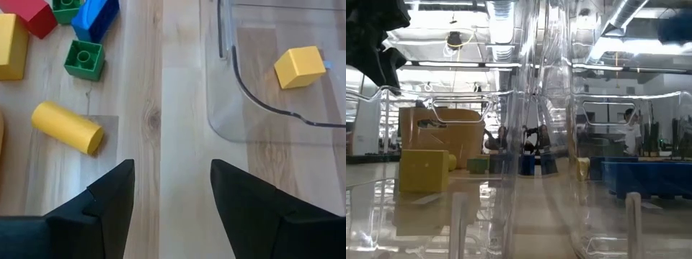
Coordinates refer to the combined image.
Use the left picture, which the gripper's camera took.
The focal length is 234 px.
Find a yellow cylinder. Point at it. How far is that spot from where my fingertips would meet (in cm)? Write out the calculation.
Where the fingertips would meet: pixel (172, 172), depth ≈ 11.0 cm
Yellow cylinder: pixel (67, 127), depth ≈ 21.4 cm
Forward = object depth - fingertip depth = 21.4 - 11.0 = 10.4 cm
Right of the fingertips ≈ -8.6 cm
Down from the fingertips ≈ -2.2 cm
Distance = √(forward² + right² + down²) = √(10.4² + (-8.6)² + (-2.2)²) = 13.7 cm
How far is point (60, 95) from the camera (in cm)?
25.2
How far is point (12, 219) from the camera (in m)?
0.036
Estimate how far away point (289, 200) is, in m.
0.068
